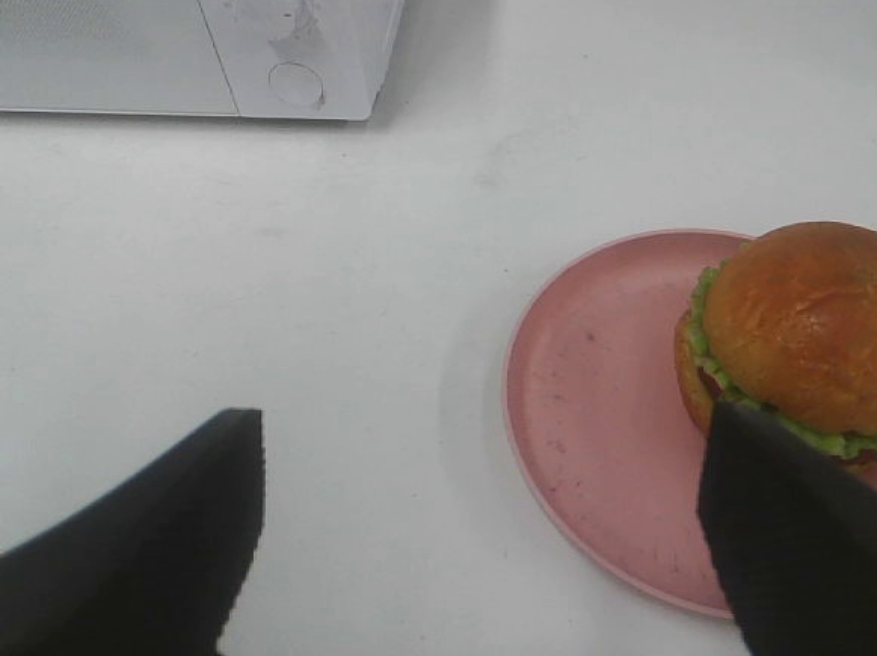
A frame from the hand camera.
**Question:** Suppose the lens is sharp at the distance of the burger. Is the round button located at (296, 83) blurry from being in front of the focus or behind the focus?
**Answer:** behind the focus

**Question:** Compared with the round button located at (296, 83), does the burger have more room between it and the photo's bottom edge?
**Answer:** no

**Question:** Is `depth(the burger) - depth(the round button located at (296, 83))` positive or negative?
**Answer:** negative

**Question:** Scrolling through this picture from its lower end, which of the burger or the round button located at (296, 83) do you come across first?
**Answer:** the burger

**Question:** If a pointer moved straight across the picture from right to left, would it pass the burger before the round button located at (296, 83)?
**Answer:** yes

**Question:** Is less or more of the microwave located at (166, 23) found on the photo's left half than on its right half?
**Answer:** more

